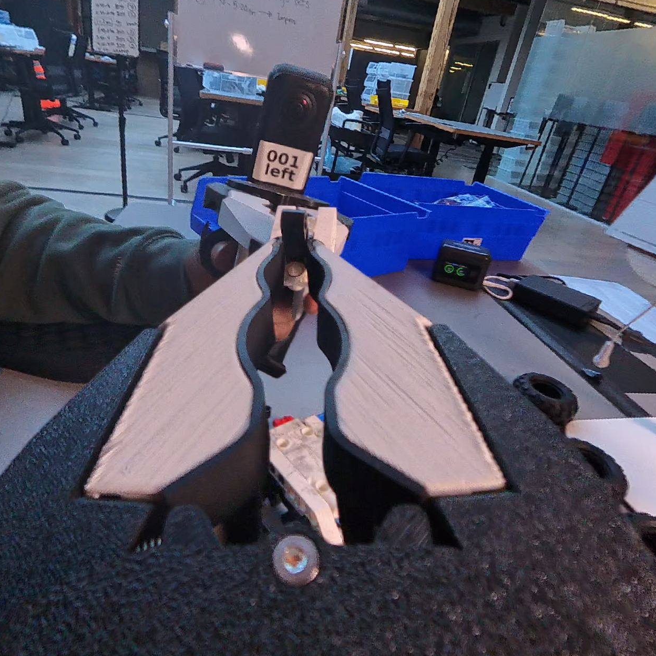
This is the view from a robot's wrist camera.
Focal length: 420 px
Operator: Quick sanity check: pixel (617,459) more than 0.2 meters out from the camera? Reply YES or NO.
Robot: YES
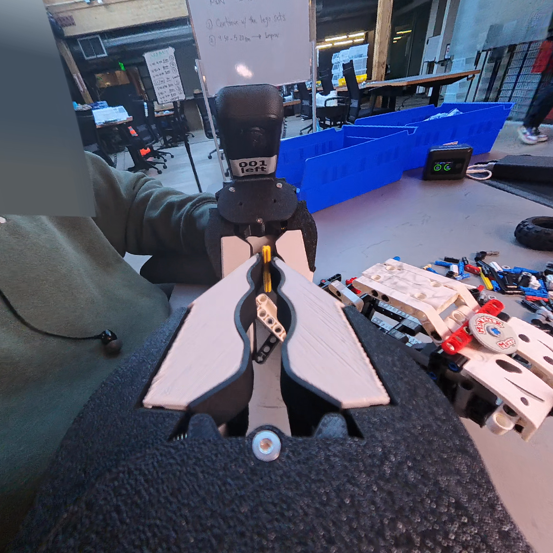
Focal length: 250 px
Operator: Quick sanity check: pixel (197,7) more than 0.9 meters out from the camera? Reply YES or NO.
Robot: YES
